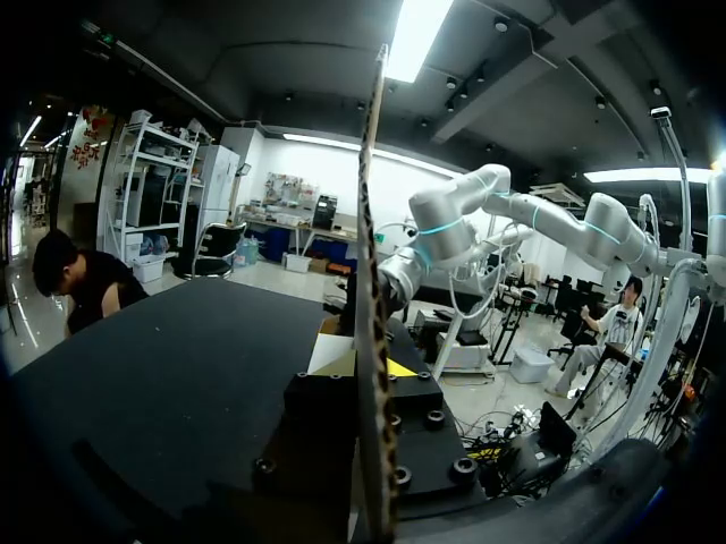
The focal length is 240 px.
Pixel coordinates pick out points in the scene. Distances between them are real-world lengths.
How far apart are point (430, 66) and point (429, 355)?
3.38m

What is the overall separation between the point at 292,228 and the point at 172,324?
410.0 cm

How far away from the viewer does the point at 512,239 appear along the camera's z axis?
4.284 feet

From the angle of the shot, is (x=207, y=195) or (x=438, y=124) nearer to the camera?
(x=207, y=195)

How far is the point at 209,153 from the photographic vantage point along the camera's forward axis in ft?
10.12

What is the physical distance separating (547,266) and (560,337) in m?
1.93

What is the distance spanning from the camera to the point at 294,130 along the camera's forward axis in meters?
4.24

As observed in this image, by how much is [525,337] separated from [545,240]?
2.77 metres

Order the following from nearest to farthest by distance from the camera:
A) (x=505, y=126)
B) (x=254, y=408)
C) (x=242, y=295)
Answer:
1. (x=254, y=408)
2. (x=242, y=295)
3. (x=505, y=126)

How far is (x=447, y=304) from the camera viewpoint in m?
1.39

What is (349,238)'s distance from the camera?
434.3 cm

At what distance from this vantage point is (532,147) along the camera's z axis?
10.923ft

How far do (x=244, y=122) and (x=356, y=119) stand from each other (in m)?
2.40

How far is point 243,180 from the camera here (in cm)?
416.1

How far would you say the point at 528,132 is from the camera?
2900 mm

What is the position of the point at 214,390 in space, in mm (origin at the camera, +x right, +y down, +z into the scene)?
(-209, 174, 253)

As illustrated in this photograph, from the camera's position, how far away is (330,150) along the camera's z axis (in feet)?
15.03

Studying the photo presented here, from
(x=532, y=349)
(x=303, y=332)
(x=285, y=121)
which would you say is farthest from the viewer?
(x=285, y=121)

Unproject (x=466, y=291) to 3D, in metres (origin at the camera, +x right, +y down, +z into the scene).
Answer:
(0.639, 0.163, 1.407)

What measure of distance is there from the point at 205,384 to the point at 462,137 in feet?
17.41

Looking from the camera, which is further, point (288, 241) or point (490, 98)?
point (288, 241)

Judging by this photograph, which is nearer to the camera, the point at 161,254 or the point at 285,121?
the point at 161,254

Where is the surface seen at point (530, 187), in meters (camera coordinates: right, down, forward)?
(3.529, -1.677, 4.034)
